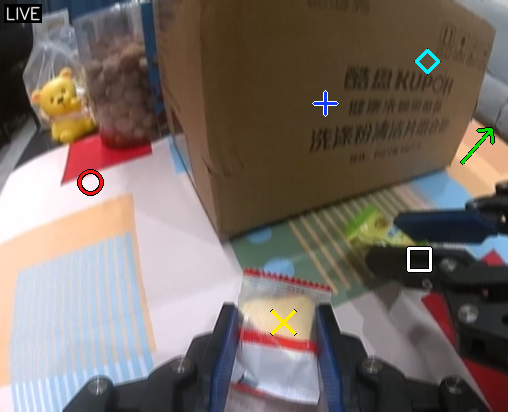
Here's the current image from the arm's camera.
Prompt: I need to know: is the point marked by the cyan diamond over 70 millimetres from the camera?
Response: yes

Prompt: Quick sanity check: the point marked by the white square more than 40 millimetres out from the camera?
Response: yes

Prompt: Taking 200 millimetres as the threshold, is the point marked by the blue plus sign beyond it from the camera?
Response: no

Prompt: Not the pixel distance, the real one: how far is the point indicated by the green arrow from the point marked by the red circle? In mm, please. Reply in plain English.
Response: The point indicated by the green arrow and the point marked by the red circle are 1096 millimetres apart.

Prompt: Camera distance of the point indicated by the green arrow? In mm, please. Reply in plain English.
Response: From the look of it, the point indicated by the green arrow is 697 millimetres from the camera.

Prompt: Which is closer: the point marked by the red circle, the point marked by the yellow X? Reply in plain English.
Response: When the point marked by the red circle and the point marked by the yellow X are compared by distance to the camera, the closer is the point marked by the yellow X.

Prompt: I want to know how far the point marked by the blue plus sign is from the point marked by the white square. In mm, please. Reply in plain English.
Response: The distance from the point marked by the blue plus sign to the point marked by the white square is 84 millimetres.

